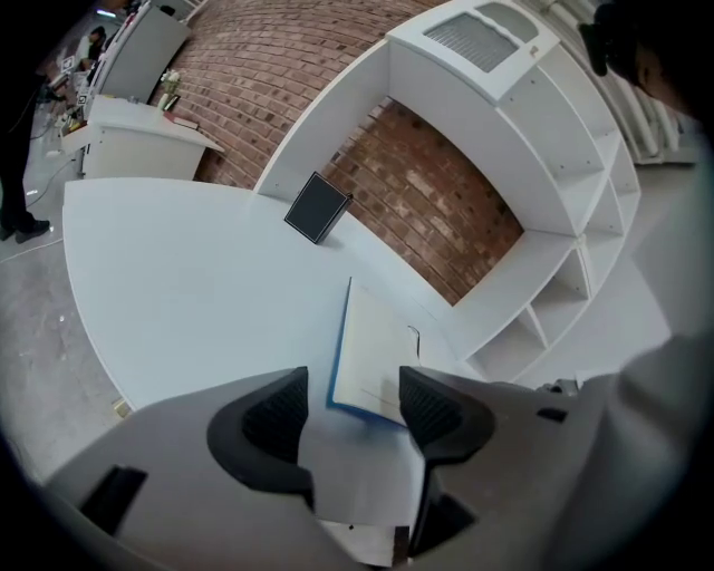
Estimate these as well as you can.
> Which of the two, the spot at (218, 277) or the spot at (354, 224), is further from the camera?
The spot at (354, 224), I'd say.
> Which lies at a shorter distance from the camera: the spot at (333, 236) or the spot at (480, 244)?
The spot at (333, 236) is closer.
> Out of the spot at (312, 299) and the spot at (374, 142), which is closer in?
The spot at (312, 299), it seems.
